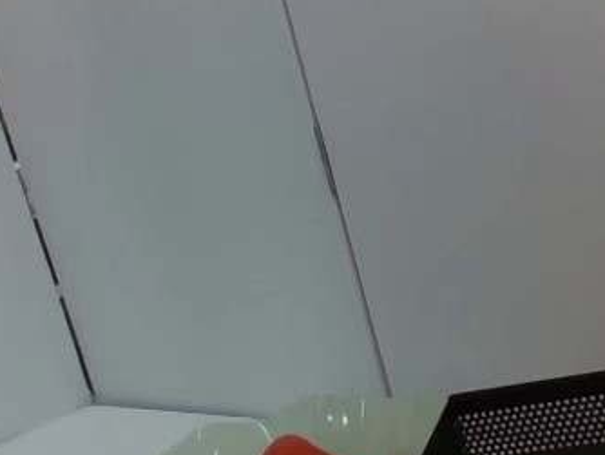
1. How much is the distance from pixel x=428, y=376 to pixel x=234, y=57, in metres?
0.241
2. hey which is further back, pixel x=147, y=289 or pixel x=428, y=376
pixel x=147, y=289
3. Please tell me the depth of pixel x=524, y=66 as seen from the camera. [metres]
0.556
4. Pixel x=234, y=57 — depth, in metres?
0.720
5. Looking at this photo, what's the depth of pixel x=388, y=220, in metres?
0.662
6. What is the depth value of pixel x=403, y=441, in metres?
0.588
